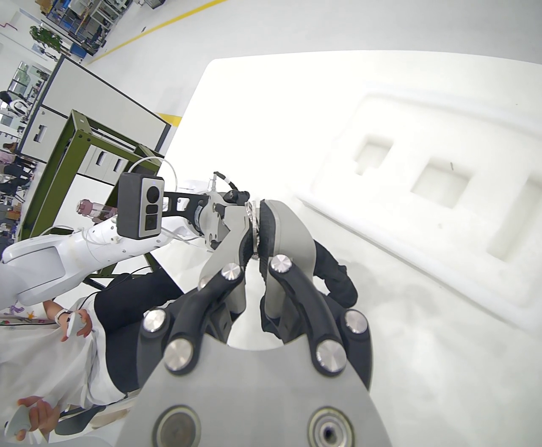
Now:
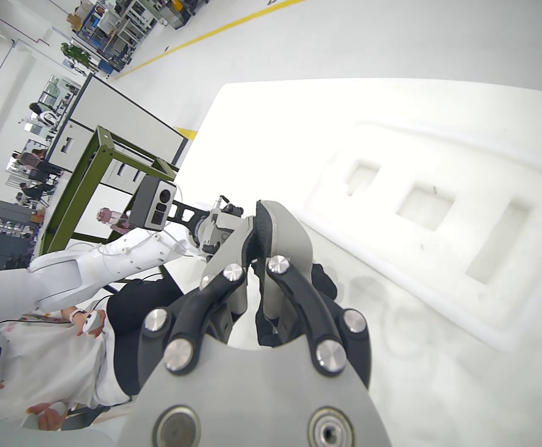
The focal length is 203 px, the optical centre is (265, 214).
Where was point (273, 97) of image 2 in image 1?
[268, 73]
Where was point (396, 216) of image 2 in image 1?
[411, 194]
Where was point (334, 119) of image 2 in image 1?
[337, 94]
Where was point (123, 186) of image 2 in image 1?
[103, 177]
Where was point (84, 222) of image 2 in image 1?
[62, 216]
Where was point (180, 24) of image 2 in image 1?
[157, 3]
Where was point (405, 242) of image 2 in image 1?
[421, 221]
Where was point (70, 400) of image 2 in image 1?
[62, 402]
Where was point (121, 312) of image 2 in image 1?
[110, 308]
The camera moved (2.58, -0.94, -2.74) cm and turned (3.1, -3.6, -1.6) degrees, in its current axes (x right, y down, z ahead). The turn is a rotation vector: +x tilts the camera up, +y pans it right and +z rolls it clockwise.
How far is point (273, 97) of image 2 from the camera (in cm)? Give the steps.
In image 1: (268, 73)
Lens distortion: small
Without the rotation = (268, 73) rotated by (-3.1, 3.6, 1.6) degrees = (284, 89)
Parallax in x = 284 - 273 = 11 px
Pixels from centre = 284 - 265 = 19 px
Depth = (focal length * move right - pixels from centre * move ahead) / parallax = (203 * 2.58 - 19 * (-2.74)) / 11 = (523.74 - (-52.06)) / 11 = 575.8 / 11 = 52.3 cm
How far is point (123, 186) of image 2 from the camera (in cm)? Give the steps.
In image 1: (103, 177)
Lens distortion: too large to triangulate
Estimated depth ≈ 177.0 cm
